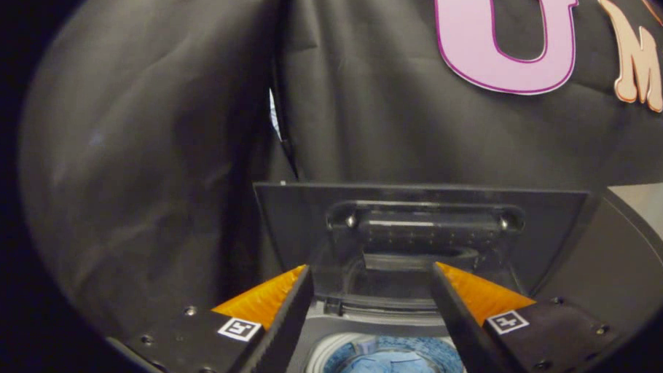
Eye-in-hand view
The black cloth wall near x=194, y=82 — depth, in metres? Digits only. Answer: 0.218
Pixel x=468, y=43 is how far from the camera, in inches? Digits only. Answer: 11.0
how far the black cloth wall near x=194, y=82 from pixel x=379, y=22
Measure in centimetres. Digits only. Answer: 32.3
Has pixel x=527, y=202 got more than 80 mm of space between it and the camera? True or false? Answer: true
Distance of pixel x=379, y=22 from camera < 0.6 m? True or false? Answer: true
